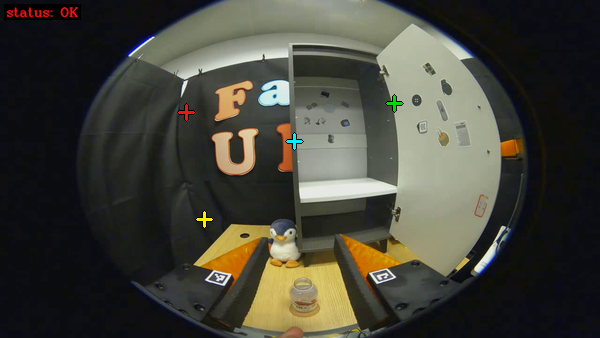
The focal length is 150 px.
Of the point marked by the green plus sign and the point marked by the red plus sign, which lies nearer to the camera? point marked by the green plus sign
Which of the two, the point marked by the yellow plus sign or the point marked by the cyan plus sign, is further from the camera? point marked by the yellow plus sign
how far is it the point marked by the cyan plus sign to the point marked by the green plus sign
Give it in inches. 16
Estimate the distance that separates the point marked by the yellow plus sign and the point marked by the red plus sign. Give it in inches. 37
